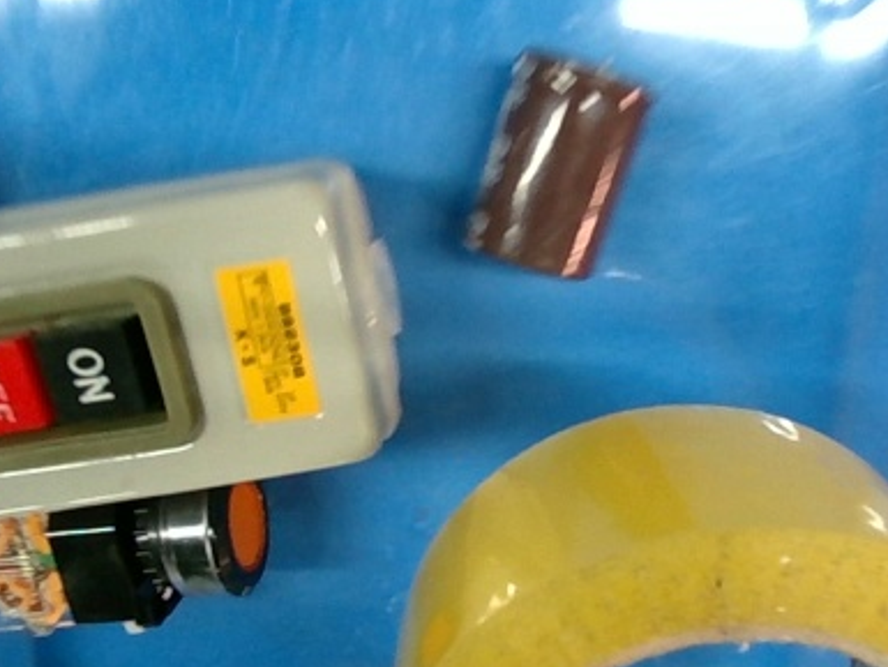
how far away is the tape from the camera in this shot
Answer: It's about 10.7 cm away.
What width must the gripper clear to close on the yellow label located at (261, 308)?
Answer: That'd be about 1.4 cm.
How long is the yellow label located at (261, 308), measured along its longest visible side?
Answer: It's 3.0 cm long.
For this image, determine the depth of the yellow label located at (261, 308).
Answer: Close to 16.6 cm.
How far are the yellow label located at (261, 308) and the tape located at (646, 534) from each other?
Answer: It's about 9.2 cm.
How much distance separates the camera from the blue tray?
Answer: Looks like 19.8 cm.
